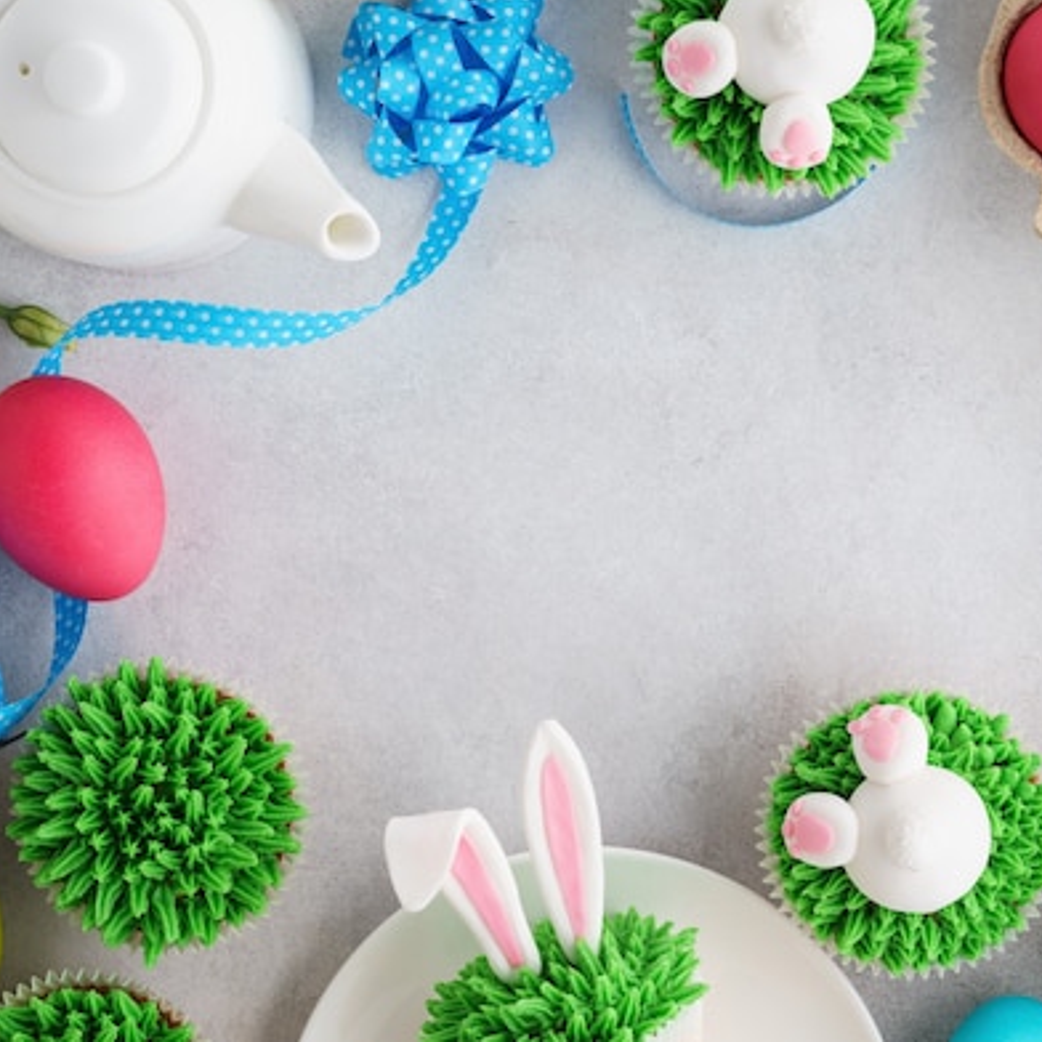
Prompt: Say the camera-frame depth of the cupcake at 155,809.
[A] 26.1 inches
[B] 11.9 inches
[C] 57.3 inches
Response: [A] 26.1 inches

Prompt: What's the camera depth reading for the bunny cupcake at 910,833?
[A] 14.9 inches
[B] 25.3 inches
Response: [B] 25.3 inches

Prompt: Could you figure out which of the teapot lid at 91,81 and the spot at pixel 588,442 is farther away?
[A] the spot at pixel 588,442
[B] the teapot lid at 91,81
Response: [A] the spot at pixel 588,442

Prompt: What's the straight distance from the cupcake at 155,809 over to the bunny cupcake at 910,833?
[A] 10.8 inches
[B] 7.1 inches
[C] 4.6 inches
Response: [B] 7.1 inches

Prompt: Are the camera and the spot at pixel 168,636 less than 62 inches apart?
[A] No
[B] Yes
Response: [B] Yes

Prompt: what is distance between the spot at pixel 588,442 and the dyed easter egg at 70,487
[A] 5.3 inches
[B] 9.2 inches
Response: [A] 5.3 inches

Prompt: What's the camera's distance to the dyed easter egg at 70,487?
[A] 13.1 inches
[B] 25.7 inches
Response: [B] 25.7 inches

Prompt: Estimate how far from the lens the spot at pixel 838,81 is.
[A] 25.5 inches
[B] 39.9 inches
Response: [A] 25.5 inches

